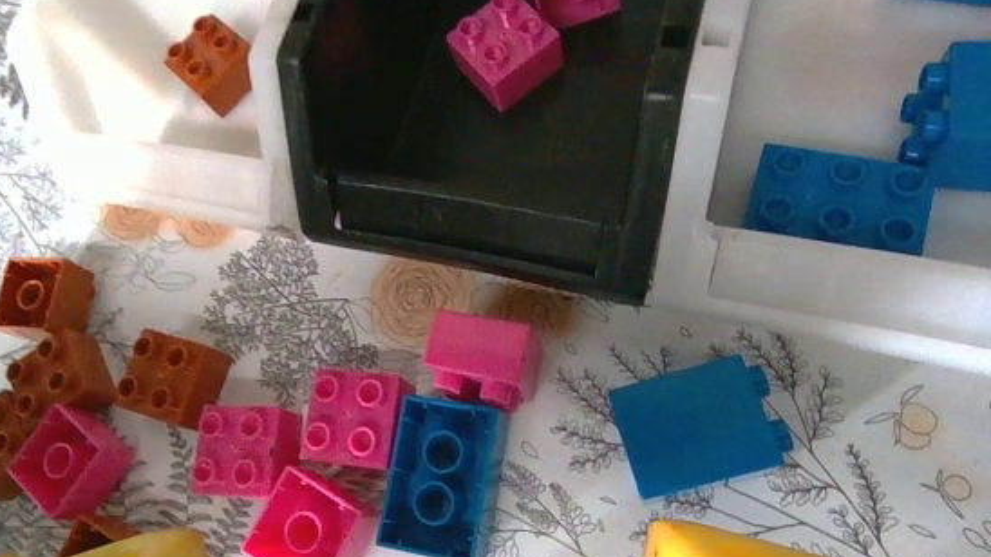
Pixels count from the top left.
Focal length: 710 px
how far the blue brick at (443, 478) from the black tray at (377, 131)
Tell me briefly.
About 5.1in apart.
The pink brick at (306, 532) — depth? Tell me briefly.
Depth: 9.0in.
In the real world, how long is the blue brick at (443, 478)? Tell me briefly.
Around 1.9in, longest side.
How wide do my fingers need to spread to hold the blue brick at (443, 478)? Tell me briefly.
That'd be about 1.3in.
